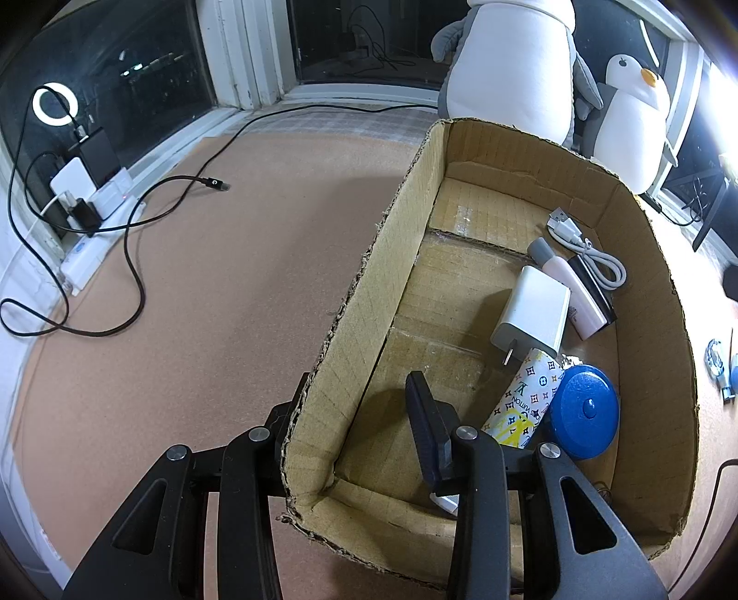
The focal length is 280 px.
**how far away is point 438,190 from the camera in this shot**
The depth is 20.9 centimeters.

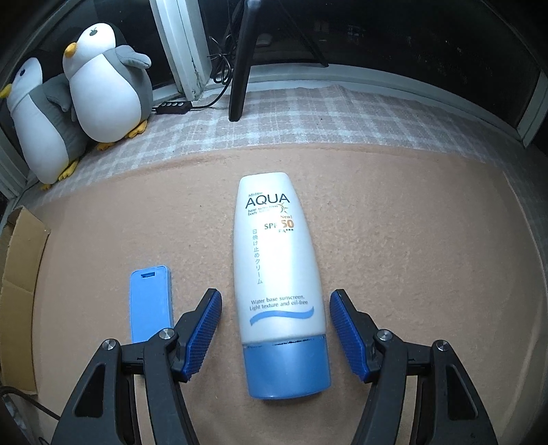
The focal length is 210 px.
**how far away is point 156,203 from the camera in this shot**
The depth is 16.6 centimeters.

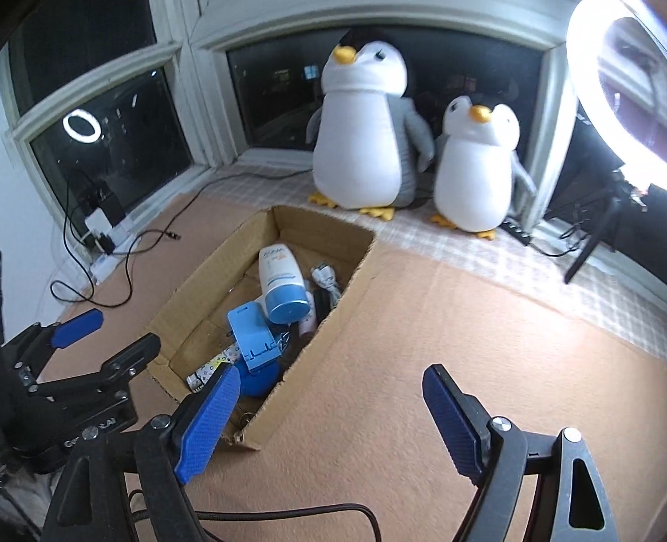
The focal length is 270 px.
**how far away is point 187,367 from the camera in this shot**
The depth is 26.5 centimeters.

